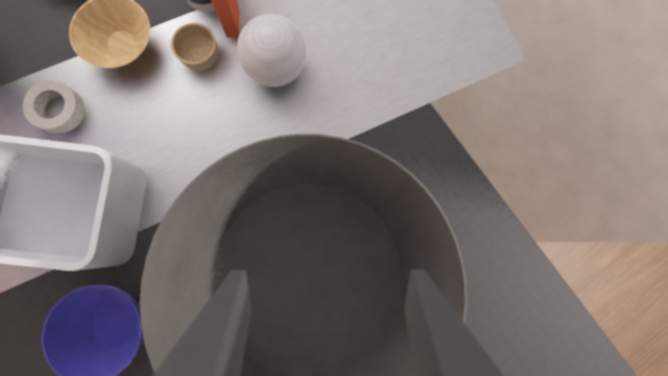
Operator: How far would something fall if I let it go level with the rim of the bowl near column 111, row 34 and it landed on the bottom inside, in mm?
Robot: 27
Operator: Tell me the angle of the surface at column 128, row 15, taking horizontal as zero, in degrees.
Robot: 46
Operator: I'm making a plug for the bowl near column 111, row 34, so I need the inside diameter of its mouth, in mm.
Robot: 80
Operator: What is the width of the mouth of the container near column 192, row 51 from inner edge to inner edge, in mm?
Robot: 43
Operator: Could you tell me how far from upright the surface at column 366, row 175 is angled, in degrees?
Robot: 8
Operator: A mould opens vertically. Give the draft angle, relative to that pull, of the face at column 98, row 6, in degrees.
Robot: 43
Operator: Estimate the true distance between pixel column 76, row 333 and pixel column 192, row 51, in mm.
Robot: 321
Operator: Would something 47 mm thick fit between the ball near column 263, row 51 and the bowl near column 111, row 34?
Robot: Yes.
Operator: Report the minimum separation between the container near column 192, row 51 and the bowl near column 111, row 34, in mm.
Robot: 21
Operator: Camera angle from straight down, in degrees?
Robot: 9
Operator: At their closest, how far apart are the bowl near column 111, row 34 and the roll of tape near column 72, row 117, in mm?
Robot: 33
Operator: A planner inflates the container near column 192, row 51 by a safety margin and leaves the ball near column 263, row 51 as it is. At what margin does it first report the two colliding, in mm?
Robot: 30
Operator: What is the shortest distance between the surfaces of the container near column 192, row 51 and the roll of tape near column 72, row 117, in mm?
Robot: 113
